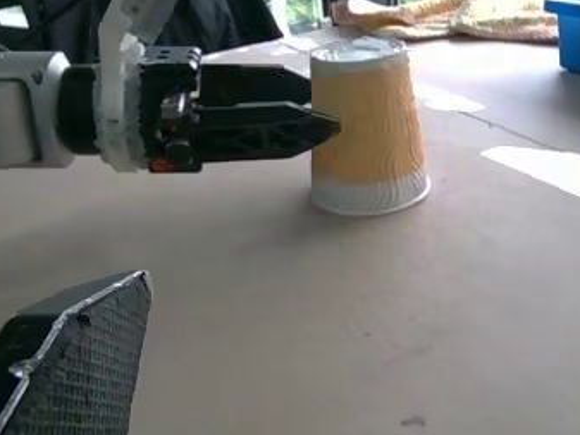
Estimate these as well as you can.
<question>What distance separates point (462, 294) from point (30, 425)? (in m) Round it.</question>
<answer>0.24 metres</answer>
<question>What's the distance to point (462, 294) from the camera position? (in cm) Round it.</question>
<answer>29 centimetres</answer>
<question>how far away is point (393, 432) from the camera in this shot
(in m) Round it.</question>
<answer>0.23 metres</answer>
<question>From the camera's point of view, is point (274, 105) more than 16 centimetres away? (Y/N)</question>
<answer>Y</answer>
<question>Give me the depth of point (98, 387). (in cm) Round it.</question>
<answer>8 centimetres</answer>
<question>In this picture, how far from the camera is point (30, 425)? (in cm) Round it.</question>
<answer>7 centimetres</answer>
